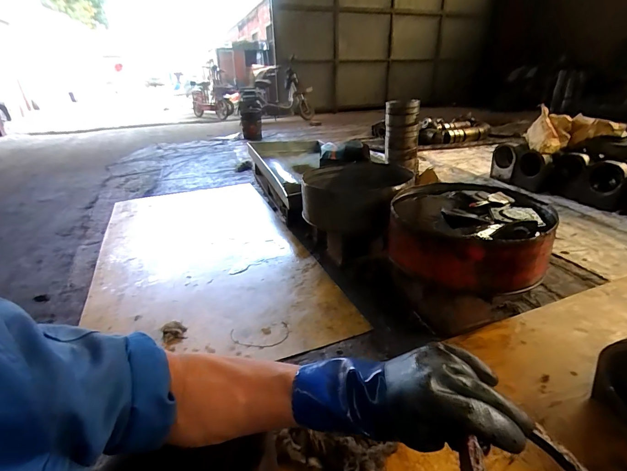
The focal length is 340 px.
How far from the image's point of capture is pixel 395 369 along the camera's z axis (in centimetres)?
35.0

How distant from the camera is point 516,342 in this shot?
110.1cm

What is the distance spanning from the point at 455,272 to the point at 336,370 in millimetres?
821

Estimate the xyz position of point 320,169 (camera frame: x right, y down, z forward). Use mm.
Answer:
(33, -329, 1712)

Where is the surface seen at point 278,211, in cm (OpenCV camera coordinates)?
(-20.7, -13.9, 202.0)

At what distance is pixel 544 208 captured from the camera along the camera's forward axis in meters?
1.179

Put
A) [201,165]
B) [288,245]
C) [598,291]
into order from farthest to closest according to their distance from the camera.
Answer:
[201,165] > [288,245] > [598,291]

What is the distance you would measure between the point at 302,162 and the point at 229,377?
6.951 feet

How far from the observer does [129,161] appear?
8.223 ft

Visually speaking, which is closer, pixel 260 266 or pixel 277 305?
pixel 277 305

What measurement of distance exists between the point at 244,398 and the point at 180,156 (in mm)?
2565

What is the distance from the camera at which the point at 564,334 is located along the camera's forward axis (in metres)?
1.143

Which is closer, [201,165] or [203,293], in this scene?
[203,293]

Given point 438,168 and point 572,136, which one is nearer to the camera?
point 572,136

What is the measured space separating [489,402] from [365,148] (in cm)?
164.3

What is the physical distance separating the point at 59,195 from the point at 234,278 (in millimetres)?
1592

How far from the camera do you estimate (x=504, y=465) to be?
78.5cm

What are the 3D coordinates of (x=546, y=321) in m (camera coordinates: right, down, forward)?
(0.814, 0.302, 1.197)

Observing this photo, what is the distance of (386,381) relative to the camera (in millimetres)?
343

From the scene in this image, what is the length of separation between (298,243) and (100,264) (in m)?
0.952

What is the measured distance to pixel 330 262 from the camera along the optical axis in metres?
1.560

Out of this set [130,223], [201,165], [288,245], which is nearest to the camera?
[288,245]

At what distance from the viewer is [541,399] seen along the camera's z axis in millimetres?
938
